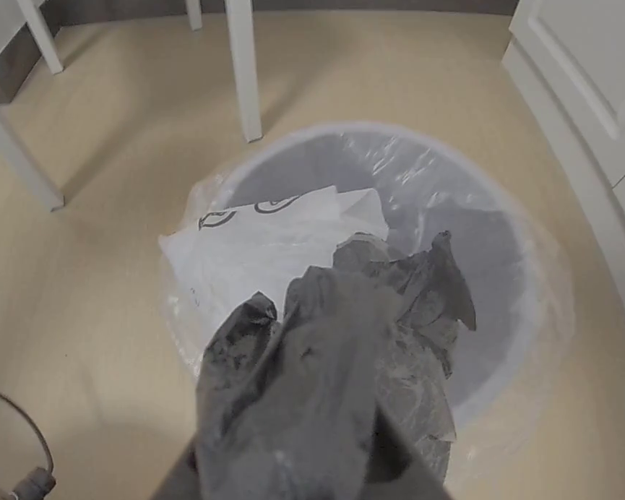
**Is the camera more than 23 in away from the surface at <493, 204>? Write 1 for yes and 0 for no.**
0

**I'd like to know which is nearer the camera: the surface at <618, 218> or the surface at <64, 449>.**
The surface at <64, 449>.

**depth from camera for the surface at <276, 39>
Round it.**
Around 28 in.

